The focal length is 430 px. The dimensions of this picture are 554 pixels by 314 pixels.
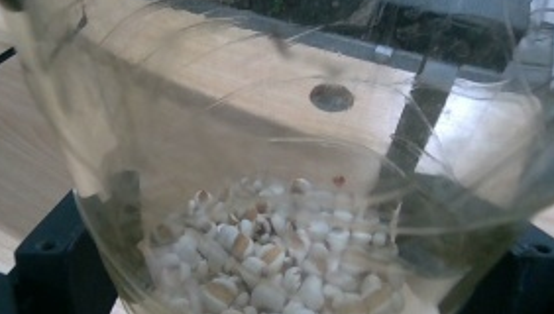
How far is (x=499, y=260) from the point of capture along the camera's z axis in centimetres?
8.1

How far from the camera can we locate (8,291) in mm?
60

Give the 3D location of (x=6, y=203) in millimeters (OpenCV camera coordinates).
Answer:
(-227, 39, 335)

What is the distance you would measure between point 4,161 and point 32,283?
365 mm

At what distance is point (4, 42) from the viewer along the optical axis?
1.647 ft

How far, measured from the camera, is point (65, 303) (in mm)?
68

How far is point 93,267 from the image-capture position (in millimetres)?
77

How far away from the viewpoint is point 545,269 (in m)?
0.075

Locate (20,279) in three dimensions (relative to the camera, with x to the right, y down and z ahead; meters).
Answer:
(-0.043, 0.020, 0.066)

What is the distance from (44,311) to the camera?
0.222ft

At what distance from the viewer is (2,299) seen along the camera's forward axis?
5.9cm

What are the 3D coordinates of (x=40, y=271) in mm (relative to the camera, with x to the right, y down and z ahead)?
(-39, 19, 66)

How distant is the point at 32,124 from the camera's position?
1.320 ft
